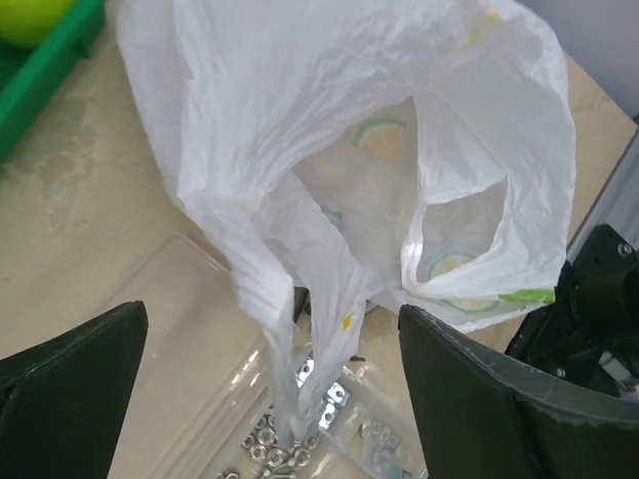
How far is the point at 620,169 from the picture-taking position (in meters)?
0.549

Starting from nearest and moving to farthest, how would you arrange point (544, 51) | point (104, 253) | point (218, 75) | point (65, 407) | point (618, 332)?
point (65, 407), point (218, 75), point (544, 51), point (104, 253), point (618, 332)

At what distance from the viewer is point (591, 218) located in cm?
51.4

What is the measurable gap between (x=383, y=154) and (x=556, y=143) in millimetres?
152

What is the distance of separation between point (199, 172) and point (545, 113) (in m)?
0.256

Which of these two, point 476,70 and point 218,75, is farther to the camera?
point 476,70

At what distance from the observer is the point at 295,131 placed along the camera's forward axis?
0.232 meters

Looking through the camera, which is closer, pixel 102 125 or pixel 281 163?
pixel 281 163

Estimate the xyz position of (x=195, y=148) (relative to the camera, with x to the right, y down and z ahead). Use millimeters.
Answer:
(-60, -44, 208)

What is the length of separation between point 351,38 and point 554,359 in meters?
0.375

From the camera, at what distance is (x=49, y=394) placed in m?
0.085

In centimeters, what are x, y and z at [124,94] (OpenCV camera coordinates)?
(-16.9, -12.5, 37.1)

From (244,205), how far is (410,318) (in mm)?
111

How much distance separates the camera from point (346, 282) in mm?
256

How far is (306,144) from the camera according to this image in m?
0.239

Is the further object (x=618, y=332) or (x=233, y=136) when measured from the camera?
(x=618, y=332)

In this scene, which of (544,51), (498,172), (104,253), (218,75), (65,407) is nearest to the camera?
(65,407)

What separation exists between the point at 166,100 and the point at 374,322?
9.88 inches

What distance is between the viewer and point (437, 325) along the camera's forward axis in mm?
121

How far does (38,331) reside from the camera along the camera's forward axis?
30.8 centimetres

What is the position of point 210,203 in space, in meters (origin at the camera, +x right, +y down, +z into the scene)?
(-0.052, -0.017, 0.207)

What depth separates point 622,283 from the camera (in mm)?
404

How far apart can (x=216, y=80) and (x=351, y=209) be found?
0.218 meters
